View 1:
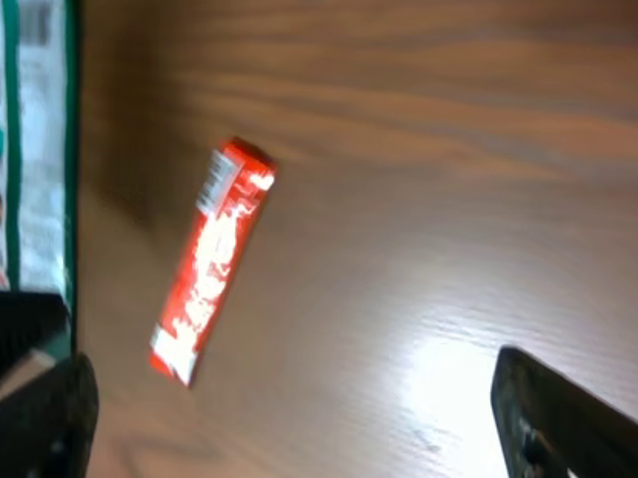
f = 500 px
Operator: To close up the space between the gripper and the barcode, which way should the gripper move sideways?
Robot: left
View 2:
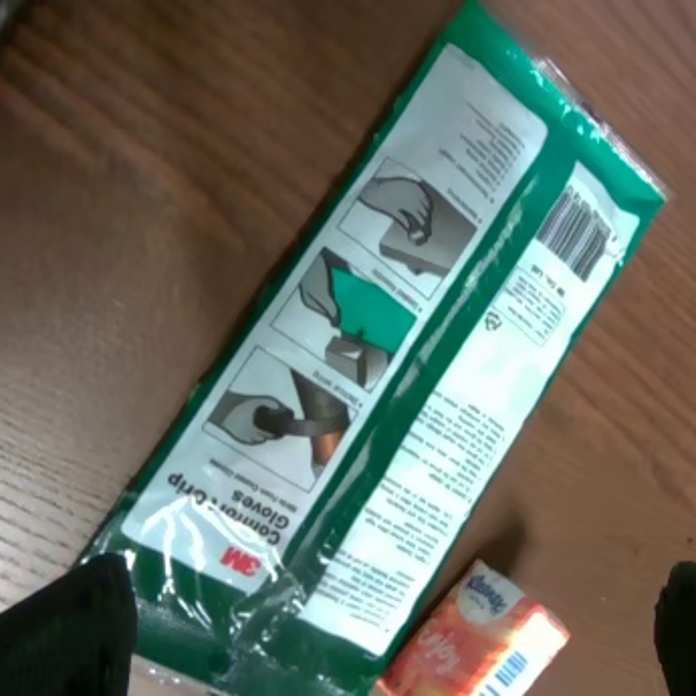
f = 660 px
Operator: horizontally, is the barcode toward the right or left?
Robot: right
